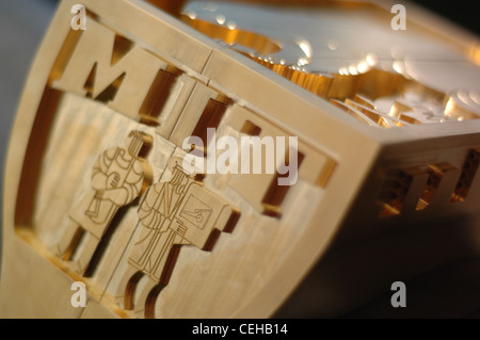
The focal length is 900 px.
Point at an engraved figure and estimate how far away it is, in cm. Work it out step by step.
Pixel: (170, 232)
Endpoints: (125, 307), (200, 183)
Span in pixels = √((200 − 125)² + (307 − 183)²) = 145 px
Physical span ≈ 5.5 cm
Depth = focal length × physical span / span in pixels = 900 × 5.5 / 145 = 34.1 cm
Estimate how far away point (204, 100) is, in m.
0.336
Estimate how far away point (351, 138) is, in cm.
30.5
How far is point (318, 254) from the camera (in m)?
0.310
